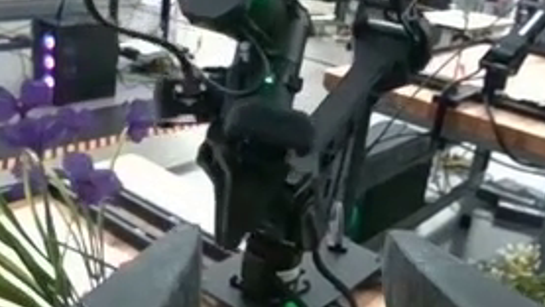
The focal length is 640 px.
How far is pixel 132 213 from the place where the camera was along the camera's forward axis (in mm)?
825

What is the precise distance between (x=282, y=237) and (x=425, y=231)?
76.43 inches

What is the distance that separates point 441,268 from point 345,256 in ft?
2.224

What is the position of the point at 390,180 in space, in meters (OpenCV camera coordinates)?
(0.389, 0.089, 2.147)

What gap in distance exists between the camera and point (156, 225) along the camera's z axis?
2.640ft

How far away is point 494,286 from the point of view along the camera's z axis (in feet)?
0.280

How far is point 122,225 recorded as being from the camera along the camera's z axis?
789mm

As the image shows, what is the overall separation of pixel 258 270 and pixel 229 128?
0.733 ft

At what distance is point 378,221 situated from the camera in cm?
217.8

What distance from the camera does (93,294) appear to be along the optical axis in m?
0.077

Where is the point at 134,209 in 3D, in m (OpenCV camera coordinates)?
(-0.183, 0.074, 0.834)

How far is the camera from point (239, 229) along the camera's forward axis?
1.698 feet

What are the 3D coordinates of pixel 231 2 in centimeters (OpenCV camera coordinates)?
(-3.1, -11.0, 46.5)

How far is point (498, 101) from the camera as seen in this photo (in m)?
1.586

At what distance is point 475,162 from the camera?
2593 mm
